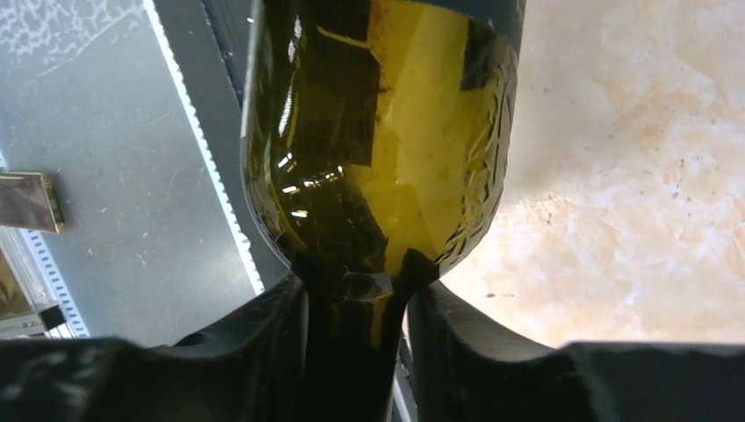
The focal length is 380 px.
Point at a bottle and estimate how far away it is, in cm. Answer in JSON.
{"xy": [381, 79], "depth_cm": 8.2}
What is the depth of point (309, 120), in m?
0.086
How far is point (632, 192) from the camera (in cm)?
24.8
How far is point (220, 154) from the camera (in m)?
0.362
